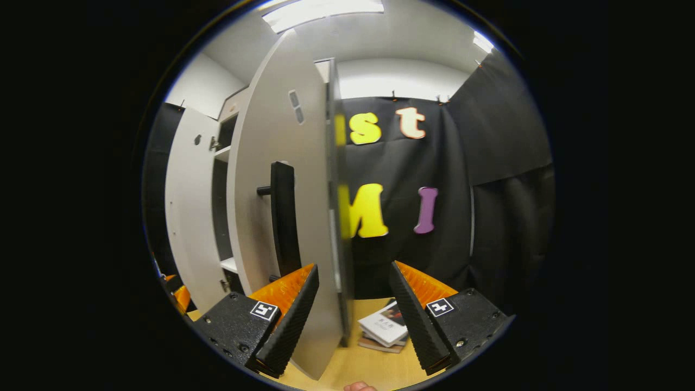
### Straight-line distance, the spot at (x=372, y=271) to the spot at (x=357, y=151)?
A: 6.3 in B: 10.5 in C: 17.7 in D: 29.7 in
D: 29.7 in

### Estimate the distance from the camera to the spot at (x=372, y=271).
A: 60.3 in B: 33.9 in
B: 33.9 in

### Quick check: how far is the spot at (x=380, y=93) from the spot at (x=454, y=213)?
A: 85.5 in B: 39.2 in C: 186.3 in
B: 39.2 in

### the spot at (x=280, y=284) further than 10 in from cam
A: No B: Yes
A: No

### I need to know: is the spot at (x=454, y=213) over 14 in from the camera?
A: Yes B: No
A: Yes

### Can you tell how far the spot at (x=355, y=228) is from the camera?
A: 20.0 in B: 12.1 in C: 55.0 in D: 33.2 in
D: 33.2 in

### Is distance camera to the spot at (x=392, y=306) smaller than 40 in?
A: No B: Yes
B: Yes

